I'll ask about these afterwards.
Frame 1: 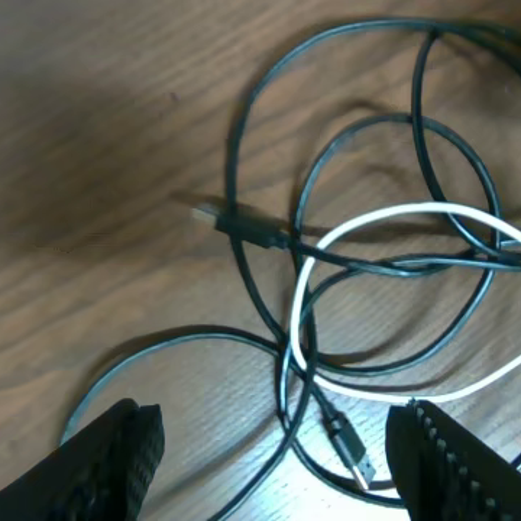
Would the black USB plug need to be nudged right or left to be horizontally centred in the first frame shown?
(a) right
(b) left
b
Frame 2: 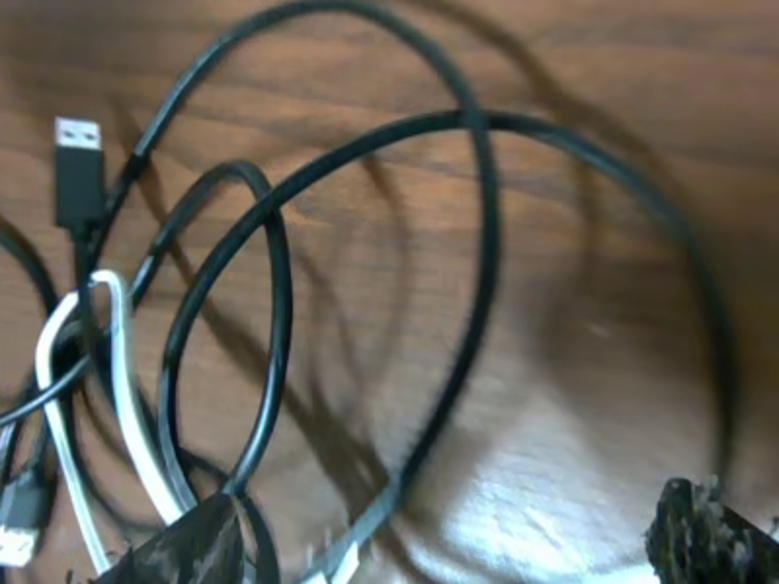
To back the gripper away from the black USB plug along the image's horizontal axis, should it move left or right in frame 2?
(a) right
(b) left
a
